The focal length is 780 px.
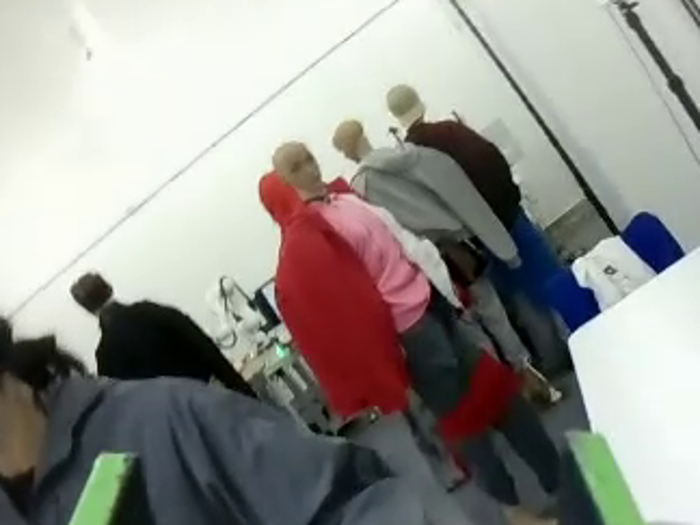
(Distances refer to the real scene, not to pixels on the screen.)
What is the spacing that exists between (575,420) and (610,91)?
58.75 inches

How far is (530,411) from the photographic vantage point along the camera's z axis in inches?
100.53

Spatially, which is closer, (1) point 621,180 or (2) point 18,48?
(1) point 621,180

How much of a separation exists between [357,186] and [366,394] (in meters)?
1.04

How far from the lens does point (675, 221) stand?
348.1cm

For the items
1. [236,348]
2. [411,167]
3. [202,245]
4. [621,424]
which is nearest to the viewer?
[621,424]

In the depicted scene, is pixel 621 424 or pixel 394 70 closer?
pixel 621 424

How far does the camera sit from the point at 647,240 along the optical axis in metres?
2.38

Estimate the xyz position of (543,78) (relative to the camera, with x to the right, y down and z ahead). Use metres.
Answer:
(0.895, -0.839, 3.442)

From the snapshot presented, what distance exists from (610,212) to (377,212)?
4.870 ft

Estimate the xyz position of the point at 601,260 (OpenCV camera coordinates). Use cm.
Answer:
(80.0, -0.3, 238.8)

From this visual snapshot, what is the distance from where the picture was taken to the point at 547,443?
8.390 ft

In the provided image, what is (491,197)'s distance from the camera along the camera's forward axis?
3.34 metres

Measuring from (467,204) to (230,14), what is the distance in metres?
2.60

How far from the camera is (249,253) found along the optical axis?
541.3cm

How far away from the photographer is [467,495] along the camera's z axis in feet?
10.36

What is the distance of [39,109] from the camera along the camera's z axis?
17.359 feet

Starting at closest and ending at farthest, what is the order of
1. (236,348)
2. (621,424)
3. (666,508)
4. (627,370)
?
(666,508), (621,424), (627,370), (236,348)

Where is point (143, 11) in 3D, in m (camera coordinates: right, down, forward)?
(-1.416, -1.723, 5.040)

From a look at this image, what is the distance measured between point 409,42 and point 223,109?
134.0 cm

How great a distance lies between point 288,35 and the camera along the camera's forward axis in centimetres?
501.3

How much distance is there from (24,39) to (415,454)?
12.954ft
